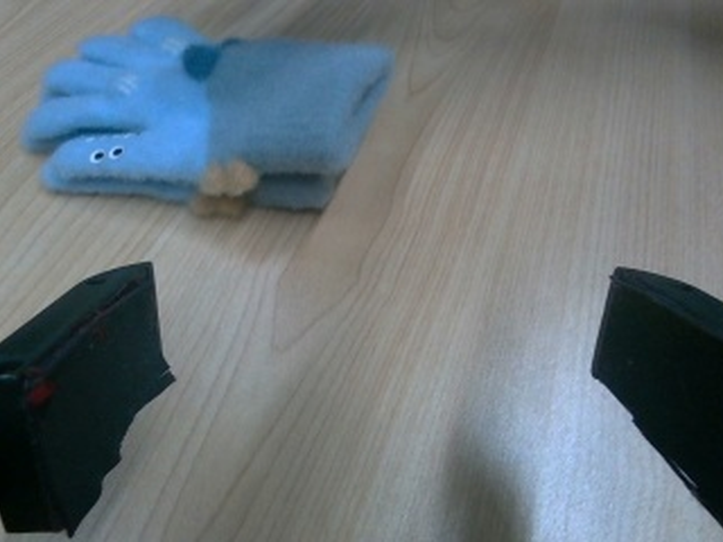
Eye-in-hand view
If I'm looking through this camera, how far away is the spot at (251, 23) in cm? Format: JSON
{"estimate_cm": 24.1}
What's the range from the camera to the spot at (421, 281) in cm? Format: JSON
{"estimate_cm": 15.4}
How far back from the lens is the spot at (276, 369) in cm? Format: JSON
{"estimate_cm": 13.4}
